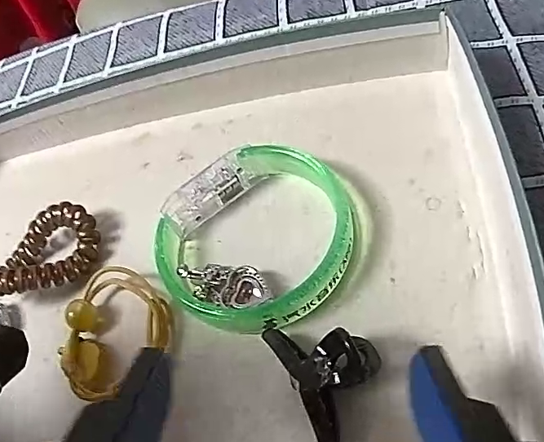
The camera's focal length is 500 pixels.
How far into the scene is point x=463, y=66, counting from the camera? Round it. Use a full sentence. Answer: Point x=463, y=66 has a depth from the camera of 18 cm.
Estimate, in the real 3D scene, the distance from point x=359, y=418 to point x=31, y=258. Round it. Use a full sentence. Answer: The estimated distance from point x=31, y=258 to point x=359, y=418 is 16 cm.
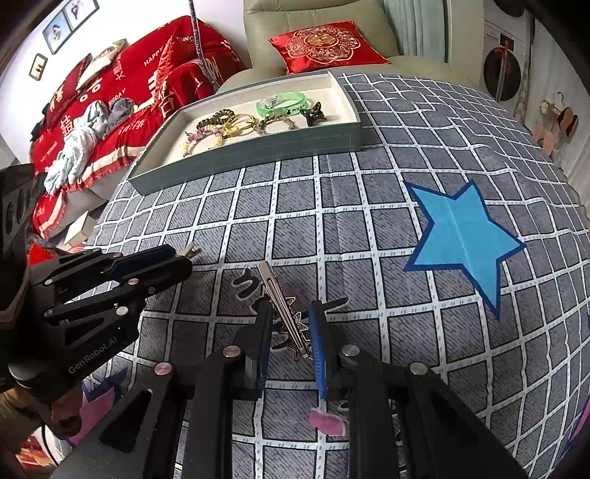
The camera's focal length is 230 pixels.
How far into the scene is point x=215, y=251, counting from the camera? Round it. Use a full sentence. Answer: Point x=215, y=251 has a depth from the camera of 18 cm.
Estimate, in the real 3D scene, the distance from point x=240, y=163 to point x=306, y=391. Round it. Use a full sentence. Answer: The estimated distance from point x=306, y=391 to point x=240, y=163 is 22 cm.
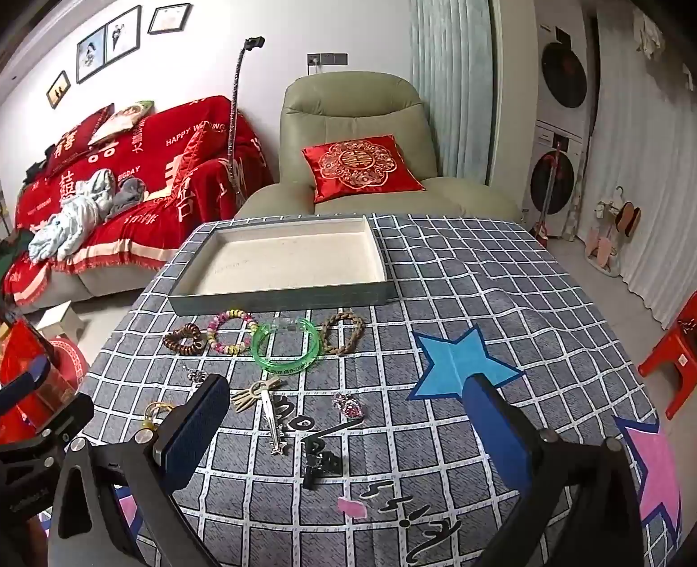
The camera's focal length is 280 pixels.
How far into the scene is point x=333, y=71, counting from the camera? Round it. Use a full sentence. Answer: Point x=333, y=71 has a depth from the camera of 140 cm.
Estimate, in the real 3D scene, the distance from point x=451, y=454 to point x=569, y=248. Round it. Use a full sentence. Answer: The estimated distance from point x=569, y=248 to point x=451, y=454 is 232 cm.
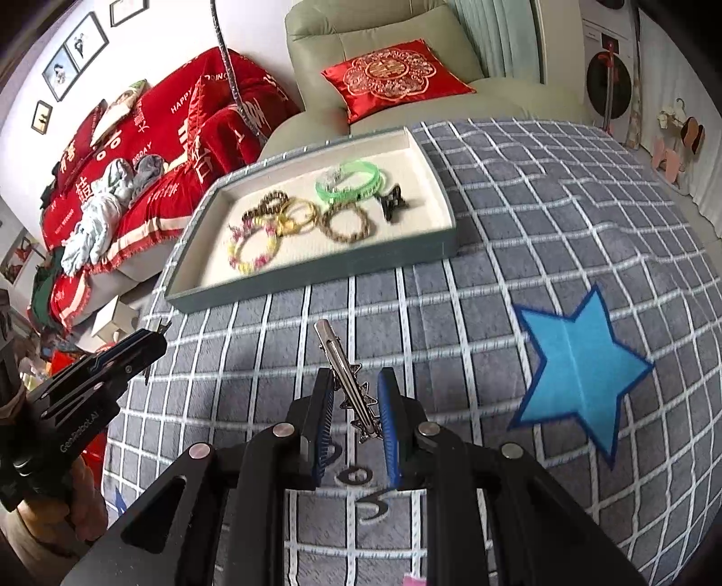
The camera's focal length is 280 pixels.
How far into the scene is point x=339, y=544, counting from the camera? Round it. Use a full sentence. Answer: Point x=339, y=544 has a depth from the camera of 12 cm.
Estimate, in the real 3D scene, the distance from point x=407, y=326 to point x=494, y=210. Round it. Use a full sentence. Answer: The estimated distance from point x=494, y=210 to point x=407, y=326 is 15 cm.
